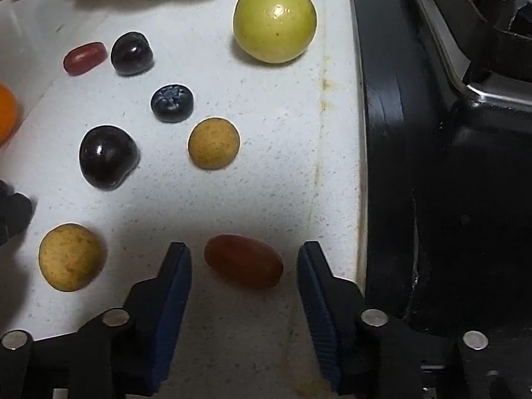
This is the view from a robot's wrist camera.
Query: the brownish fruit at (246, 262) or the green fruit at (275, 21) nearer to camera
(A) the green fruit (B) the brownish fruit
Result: B
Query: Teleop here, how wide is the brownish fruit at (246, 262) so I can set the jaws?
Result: 0.7 inches
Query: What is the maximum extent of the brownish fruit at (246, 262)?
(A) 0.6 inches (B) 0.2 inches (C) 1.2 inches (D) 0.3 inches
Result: C
